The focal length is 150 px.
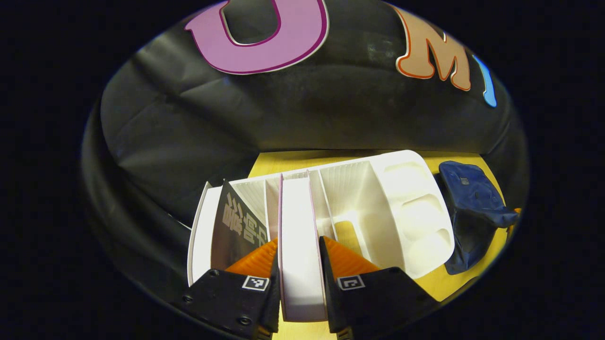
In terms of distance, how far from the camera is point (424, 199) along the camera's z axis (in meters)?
0.176

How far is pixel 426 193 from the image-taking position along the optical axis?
0.563 ft

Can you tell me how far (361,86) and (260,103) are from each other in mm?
210

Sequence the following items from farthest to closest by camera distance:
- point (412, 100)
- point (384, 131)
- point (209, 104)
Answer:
point (384, 131) → point (209, 104) → point (412, 100)

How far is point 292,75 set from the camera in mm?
219

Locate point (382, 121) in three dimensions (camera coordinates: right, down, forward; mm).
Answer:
(188, -136, 302)

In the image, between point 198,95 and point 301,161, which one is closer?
point 198,95

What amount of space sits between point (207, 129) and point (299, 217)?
1.278ft

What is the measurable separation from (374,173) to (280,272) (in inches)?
7.64

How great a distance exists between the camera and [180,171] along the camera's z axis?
34.7 centimetres

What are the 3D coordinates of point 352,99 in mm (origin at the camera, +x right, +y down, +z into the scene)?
(101, -165, 259)

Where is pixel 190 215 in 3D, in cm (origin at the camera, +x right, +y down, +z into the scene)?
(-41.6, 18.2, 42.8)

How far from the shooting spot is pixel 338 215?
1.053 ft

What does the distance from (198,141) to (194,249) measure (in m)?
0.374

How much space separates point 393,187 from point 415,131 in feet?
0.900

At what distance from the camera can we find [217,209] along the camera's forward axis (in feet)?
0.404

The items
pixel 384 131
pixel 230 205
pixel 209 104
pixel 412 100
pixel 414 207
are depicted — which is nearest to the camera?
pixel 230 205

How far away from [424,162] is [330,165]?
6.73 inches

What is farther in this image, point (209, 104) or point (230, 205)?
point (209, 104)

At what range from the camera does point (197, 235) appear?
0.335ft

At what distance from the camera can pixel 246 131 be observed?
366mm

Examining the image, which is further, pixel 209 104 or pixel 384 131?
pixel 384 131

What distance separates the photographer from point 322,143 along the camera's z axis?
38.7 centimetres
